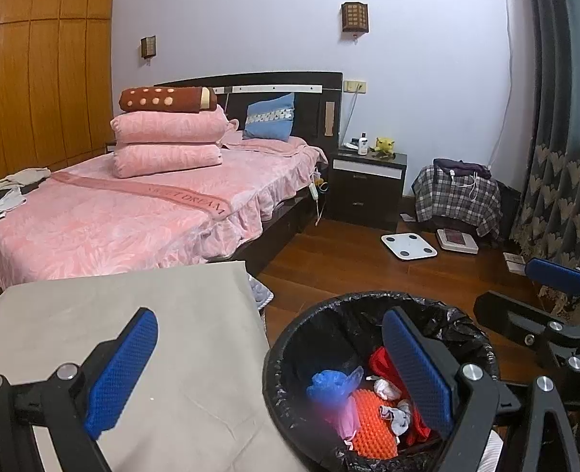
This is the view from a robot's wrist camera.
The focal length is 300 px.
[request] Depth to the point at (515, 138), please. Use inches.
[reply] 62.8 in.
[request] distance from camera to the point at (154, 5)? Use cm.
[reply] 222.7 cm.
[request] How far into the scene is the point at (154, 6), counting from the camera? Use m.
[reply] 2.234 m.
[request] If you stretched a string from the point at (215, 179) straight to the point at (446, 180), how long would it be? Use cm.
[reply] 142.7 cm.
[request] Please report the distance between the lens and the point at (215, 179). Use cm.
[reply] 134.4 cm.
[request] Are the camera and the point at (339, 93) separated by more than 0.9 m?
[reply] Yes.
